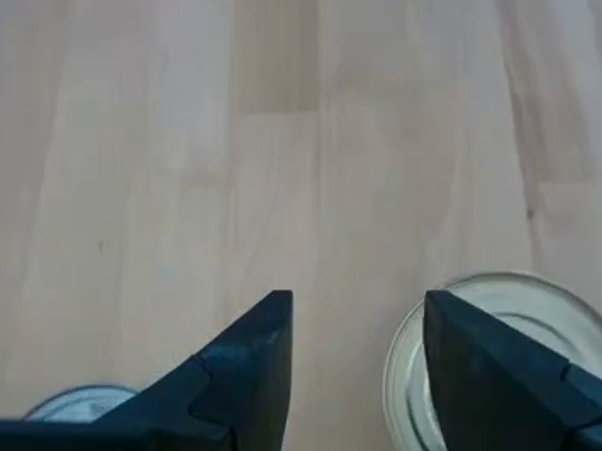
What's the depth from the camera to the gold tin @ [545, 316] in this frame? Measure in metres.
0.191 m.
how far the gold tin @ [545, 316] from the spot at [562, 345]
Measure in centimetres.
1.1 cm.
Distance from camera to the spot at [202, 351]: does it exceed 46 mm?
Yes.
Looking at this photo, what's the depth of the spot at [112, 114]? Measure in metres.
0.283 m.
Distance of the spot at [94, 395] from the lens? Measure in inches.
9.1 in.
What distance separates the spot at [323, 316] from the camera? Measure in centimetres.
23.9 cm.
